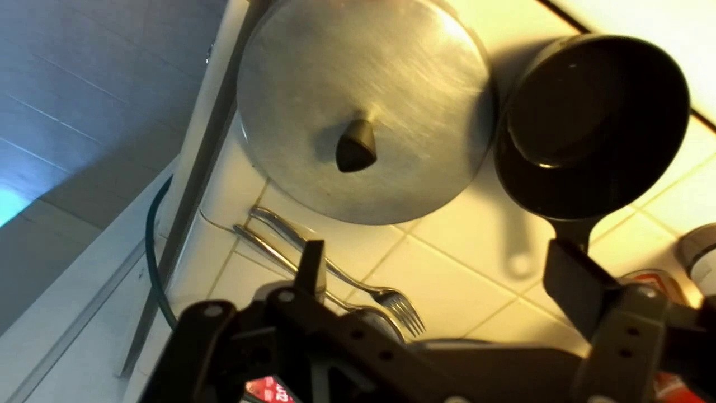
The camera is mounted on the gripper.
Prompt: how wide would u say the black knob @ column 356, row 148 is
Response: 2.0 centimeters or so.

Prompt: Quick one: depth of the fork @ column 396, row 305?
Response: It's roughly 36.4 centimeters from the lens.

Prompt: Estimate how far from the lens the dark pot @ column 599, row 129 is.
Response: The camera is 24.3 centimeters from the dark pot @ column 599, row 129.

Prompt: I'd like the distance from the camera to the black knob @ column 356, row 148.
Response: That's 21.1 centimeters.

